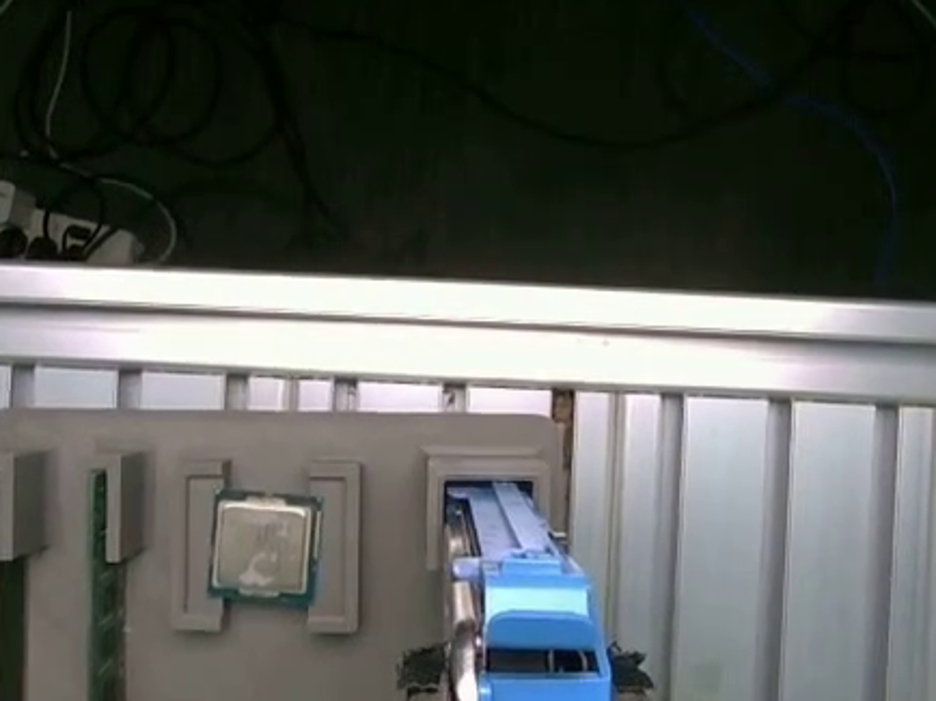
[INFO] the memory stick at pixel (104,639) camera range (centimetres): 28.4
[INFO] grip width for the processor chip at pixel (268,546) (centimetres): 3.6
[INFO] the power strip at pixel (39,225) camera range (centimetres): 111.0
